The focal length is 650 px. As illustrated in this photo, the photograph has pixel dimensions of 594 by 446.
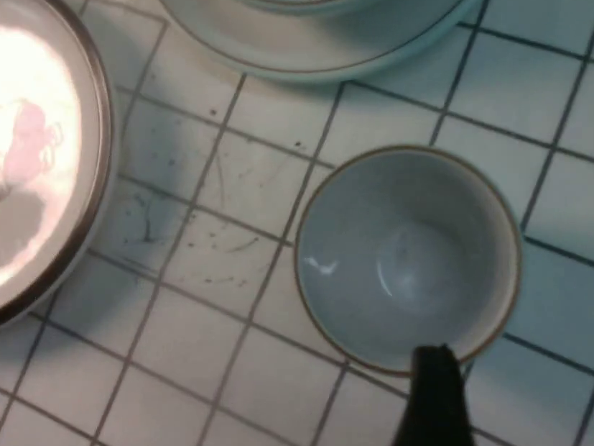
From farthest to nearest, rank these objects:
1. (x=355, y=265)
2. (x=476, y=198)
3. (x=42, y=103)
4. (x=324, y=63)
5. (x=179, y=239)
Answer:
(x=42, y=103)
(x=179, y=239)
(x=324, y=63)
(x=355, y=265)
(x=476, y=198)

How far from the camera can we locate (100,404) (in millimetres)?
315

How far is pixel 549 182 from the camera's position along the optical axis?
26.2cm

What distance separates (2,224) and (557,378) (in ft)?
0.88

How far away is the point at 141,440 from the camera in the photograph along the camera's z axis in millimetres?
306

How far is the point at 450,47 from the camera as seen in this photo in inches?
11.14

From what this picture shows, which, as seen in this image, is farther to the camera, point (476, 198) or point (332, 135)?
point (332, 135)

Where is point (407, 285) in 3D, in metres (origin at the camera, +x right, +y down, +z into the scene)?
(0.047, 0.026, 0.273)

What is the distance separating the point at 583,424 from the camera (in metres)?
0.25

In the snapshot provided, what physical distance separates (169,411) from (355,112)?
0.524ft

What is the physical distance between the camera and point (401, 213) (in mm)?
263

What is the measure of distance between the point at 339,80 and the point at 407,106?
0.109 ft

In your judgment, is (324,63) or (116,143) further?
(116,143)

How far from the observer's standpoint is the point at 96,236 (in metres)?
0.33

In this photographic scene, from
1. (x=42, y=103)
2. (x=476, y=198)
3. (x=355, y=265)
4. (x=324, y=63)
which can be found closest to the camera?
(x=476, y=198)

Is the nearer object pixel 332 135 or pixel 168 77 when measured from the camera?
pixel 332 135

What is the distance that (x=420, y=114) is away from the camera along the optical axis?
0.28m

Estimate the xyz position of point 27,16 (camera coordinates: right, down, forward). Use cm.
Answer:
(-13.3, -10.2, 34.0)

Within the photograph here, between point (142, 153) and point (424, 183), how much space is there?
5.98 inches

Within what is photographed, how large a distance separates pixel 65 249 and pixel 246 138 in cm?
9.5

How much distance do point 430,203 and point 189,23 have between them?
5.69 inches

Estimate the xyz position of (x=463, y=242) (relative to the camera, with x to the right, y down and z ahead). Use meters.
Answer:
(0.069, 0.008, 0.264)

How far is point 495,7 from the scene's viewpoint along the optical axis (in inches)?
11.00
